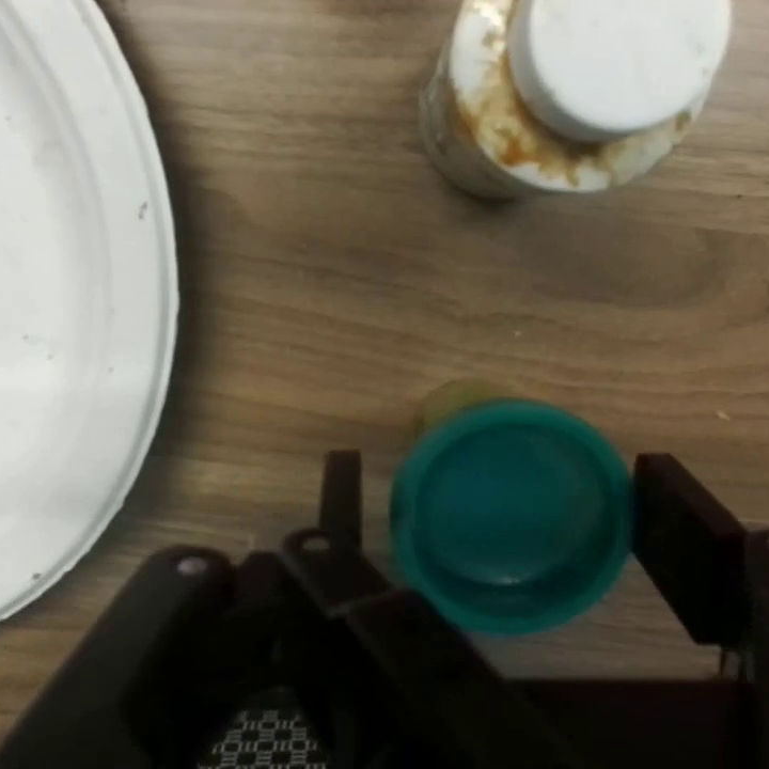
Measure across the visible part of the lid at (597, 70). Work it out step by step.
Physical size ≈ 2.6 cm
Opposite edges: (512, 70), (715, 70)
Apparent size = 715 − 512 = 203 px
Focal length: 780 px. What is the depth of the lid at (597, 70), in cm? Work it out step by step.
Distance from the camera = focal length × physical size / apparent size = 780 × 2.6 / 203 = 10.0 cm
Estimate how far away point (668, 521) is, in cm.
14.8
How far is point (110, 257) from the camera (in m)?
0.180
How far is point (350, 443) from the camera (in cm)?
21.4
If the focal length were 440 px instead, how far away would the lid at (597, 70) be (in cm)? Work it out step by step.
Distance from the camera = focal length × physical size / apparent size = 440 × 2.6 / 203 = 5.6 cm
